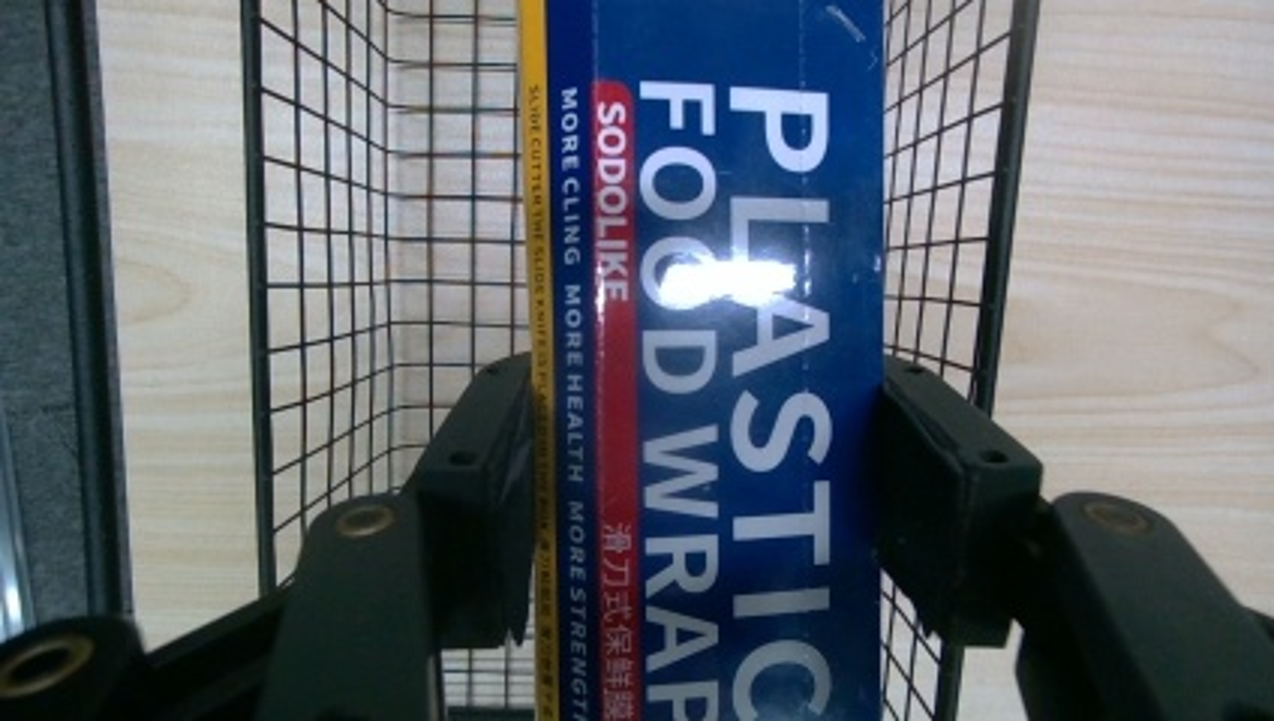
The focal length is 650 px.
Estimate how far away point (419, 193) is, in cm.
19.6
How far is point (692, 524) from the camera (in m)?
0.08
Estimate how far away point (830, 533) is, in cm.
8.8
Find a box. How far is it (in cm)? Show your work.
Pixel: (701, 103)
Edge pixels: (537, 360), (882, 357)
Span in the image = √((882 − 537)² + (360 − 357)²) = 345 px
Physical span ≈ 4.6 cm
Depth = focal length × physical span / span in the image = 650 × 4.6 / 345 = 8.7 cm
